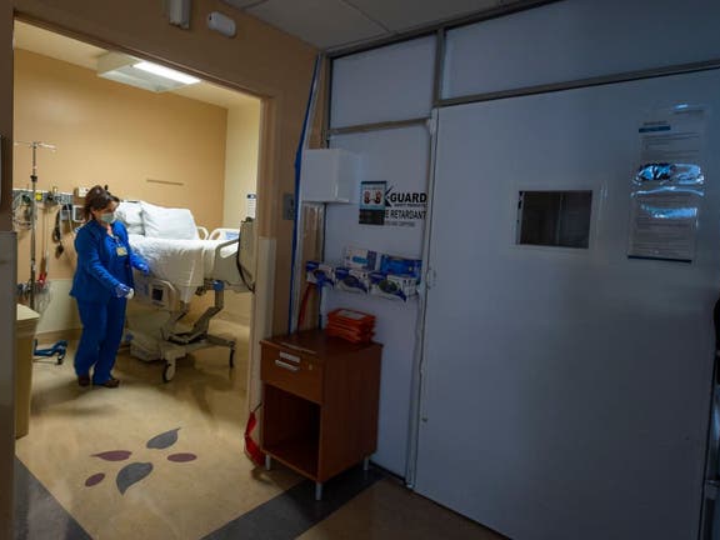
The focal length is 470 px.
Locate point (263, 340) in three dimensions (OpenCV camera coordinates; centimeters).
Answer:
(-55, 40, 263)

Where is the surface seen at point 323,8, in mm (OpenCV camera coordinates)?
(-186, -1308, 2320)

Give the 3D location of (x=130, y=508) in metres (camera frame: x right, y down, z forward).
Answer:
(-1.11, 1.16, 2.23)

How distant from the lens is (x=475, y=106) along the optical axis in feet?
7.56

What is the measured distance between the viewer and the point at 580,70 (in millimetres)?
2031

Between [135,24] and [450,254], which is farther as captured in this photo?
[450,254]

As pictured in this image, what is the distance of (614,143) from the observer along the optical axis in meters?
1.93

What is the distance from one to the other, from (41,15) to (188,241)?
230 cm

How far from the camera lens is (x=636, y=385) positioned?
6.27 feet

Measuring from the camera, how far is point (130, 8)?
1.96 metres

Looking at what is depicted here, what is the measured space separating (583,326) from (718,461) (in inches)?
25.6

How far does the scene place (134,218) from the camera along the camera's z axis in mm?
4729

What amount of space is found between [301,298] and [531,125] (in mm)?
1639

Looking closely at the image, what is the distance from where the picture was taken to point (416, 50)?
2544mm

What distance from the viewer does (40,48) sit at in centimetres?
432

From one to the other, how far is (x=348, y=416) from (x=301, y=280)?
90cm

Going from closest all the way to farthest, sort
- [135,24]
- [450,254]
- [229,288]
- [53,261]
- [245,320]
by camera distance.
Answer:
[135,24] < [450,254] < [229,288] < [53,261] < [245,320]

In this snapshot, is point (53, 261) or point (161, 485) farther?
point (53, 261)

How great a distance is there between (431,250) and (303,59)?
4.61ft

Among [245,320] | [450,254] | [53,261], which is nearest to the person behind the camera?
[450,254]

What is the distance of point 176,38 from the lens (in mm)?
2137

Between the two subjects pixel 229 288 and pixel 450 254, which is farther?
pixel 229 288

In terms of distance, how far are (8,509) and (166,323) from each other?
2.61m
